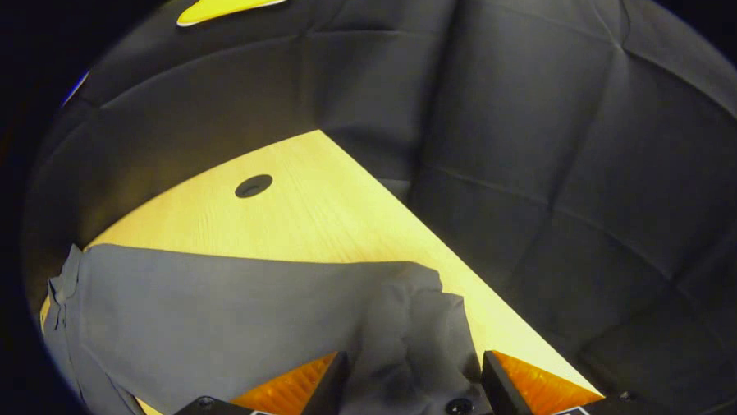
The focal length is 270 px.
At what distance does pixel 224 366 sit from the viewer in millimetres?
132

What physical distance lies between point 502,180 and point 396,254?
0.260 metres

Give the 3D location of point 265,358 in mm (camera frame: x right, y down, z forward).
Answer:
(-74, 108, 139)

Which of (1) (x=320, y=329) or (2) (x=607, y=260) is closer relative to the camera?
(1) (x=320, y=329)

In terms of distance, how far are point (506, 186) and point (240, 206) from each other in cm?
37.8

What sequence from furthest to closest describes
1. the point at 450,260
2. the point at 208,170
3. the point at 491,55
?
the point at 208,170
the point at 491,55
the point at 450,260

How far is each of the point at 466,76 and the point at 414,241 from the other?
329mm

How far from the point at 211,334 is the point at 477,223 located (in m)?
0.424

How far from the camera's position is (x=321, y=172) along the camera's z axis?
33.9 cm

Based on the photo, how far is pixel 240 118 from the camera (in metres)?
0.380

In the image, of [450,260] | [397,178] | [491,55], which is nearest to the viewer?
[450,260]

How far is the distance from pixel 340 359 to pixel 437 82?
487mm

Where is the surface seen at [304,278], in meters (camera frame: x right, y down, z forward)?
(-0.051, 0.061, 0.194)

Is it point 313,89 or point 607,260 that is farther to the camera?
point 313,89

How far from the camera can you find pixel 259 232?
24.8 cm

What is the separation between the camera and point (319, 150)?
398mm

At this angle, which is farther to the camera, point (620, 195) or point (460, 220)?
point (460, 220)

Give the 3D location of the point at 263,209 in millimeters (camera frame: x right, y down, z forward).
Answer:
(-118, 0, 282)

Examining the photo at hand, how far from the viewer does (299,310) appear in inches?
6.73

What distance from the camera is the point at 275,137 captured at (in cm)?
44.8

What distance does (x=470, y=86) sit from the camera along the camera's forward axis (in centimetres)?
36.2

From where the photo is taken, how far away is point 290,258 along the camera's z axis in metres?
0.217

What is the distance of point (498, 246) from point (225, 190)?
44.5cm
